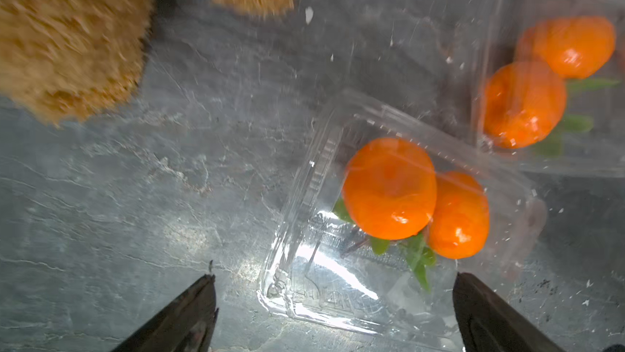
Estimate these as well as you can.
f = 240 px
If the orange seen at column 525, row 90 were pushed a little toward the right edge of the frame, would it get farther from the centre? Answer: Yes.
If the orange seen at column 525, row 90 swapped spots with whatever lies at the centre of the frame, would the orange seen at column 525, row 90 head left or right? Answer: Left.
